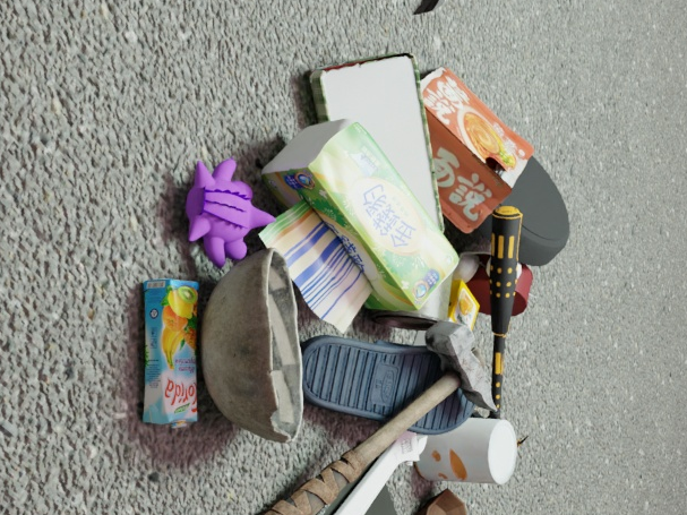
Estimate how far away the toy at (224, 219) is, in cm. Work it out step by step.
Opposite edges: (194, 175), (246, 251)
Real size ≈ 8.3 cm
Apparent size = sqrt((246 - 194)^2 + (251 - 175)^2) = 92 px
Focal length ≈ 1040 px
Distance from the camera = focal length * real size / apparent size = 1040 * 8.3 / 92 = 93.8 cm
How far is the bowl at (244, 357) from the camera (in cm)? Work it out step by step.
Opposite edges: (264, 250), (277, 442)
Real size ≈ 17.5 cm
Apparent size = sqrt((277 - 264)^2 + (442 - 250)^2) = 192 px
Distance from the camera = focal length * real size / apparent size = 1040 * 17.5 / 192 = 94.8 cm
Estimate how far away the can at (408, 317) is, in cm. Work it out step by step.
Opposite edges: (366, 314), (452, 281)
Real size ≈ 10.6 cm
Apparent size = sqrt((452 - 366)^2 + (314 - 281)^2) = 92 px
Distance from the camera = focal length * real size / apparent size = 1040 * 10.6 / 92 = 119.8 cm
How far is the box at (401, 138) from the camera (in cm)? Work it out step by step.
Opposite edges: (407, 54), (438, 224)
Real size ≈ 18.7 cm
Apparent size = sqrt((438 - 407)^2 + (224 - 54)^2) = 173 px
Distance from the camera = focal length * real size / apparent size = 1040 * 18.7 / 173 = 112.4 cm
